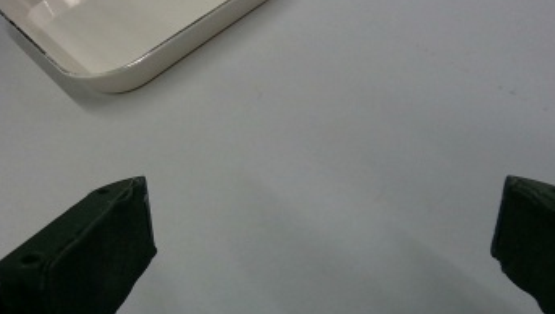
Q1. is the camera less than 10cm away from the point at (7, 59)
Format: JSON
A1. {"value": false}

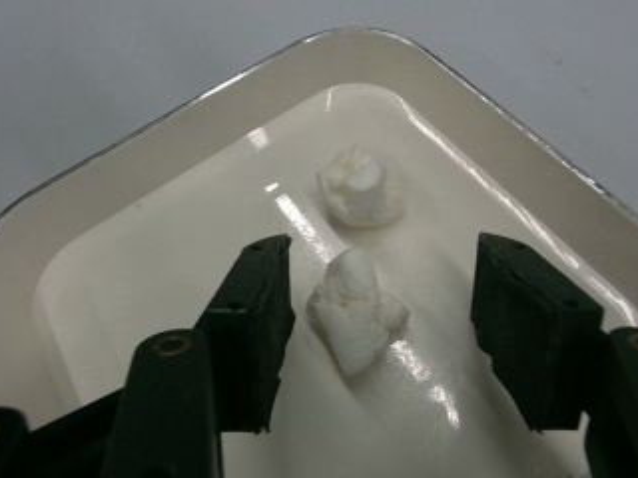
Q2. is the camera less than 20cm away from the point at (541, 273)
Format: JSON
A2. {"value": true}

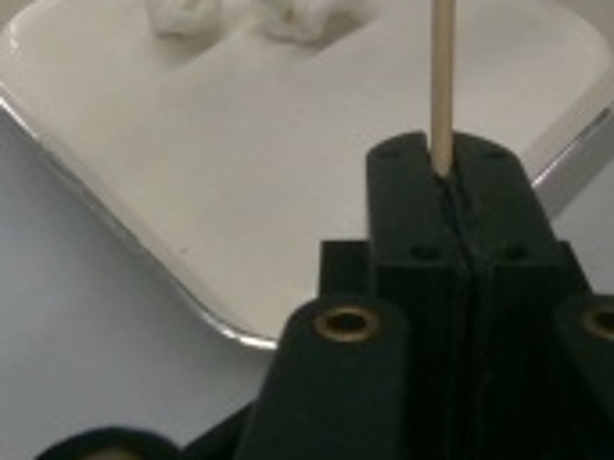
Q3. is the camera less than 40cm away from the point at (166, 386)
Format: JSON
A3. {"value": true}

